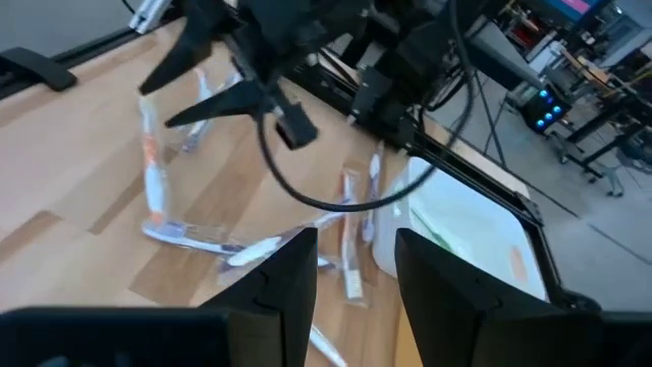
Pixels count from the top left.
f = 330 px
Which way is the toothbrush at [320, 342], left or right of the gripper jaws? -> left
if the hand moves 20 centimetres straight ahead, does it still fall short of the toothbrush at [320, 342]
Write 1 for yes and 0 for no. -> 0
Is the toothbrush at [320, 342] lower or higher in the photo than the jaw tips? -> lower
